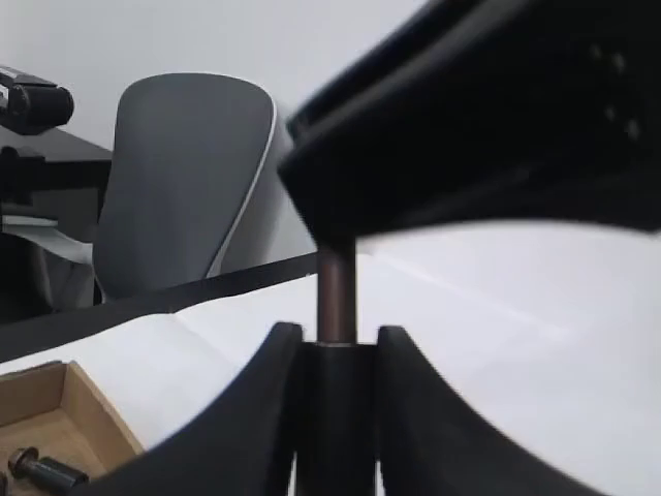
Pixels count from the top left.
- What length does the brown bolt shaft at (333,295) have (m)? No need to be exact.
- 0.02 meters
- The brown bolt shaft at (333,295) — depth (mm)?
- 110 millimeters
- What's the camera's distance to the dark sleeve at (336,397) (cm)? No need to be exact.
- 10 centimeters
